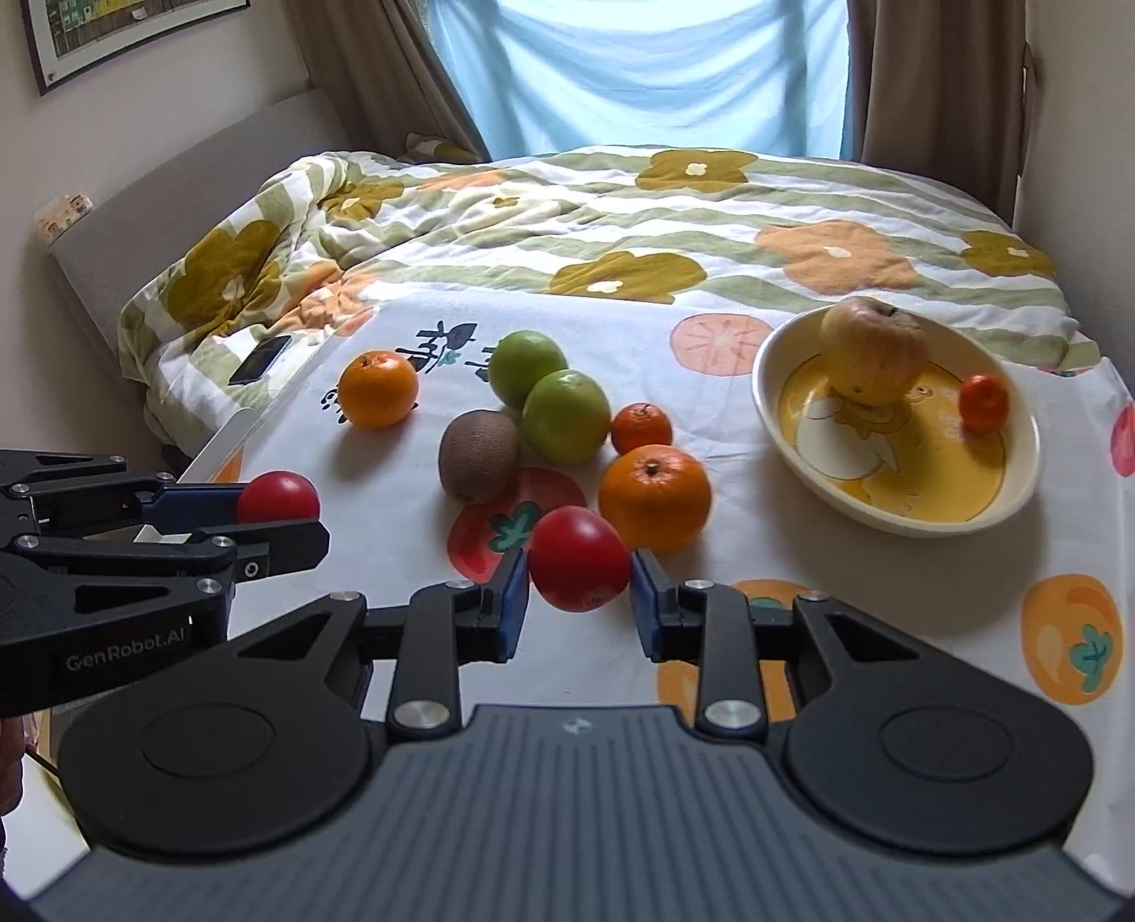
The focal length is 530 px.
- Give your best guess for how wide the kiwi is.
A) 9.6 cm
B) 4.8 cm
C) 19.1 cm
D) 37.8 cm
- B) 4.8 cm
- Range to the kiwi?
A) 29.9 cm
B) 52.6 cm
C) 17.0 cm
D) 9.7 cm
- A) 29.9 cm
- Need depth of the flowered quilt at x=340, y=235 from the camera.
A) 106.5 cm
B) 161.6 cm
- A) 106.5 cm
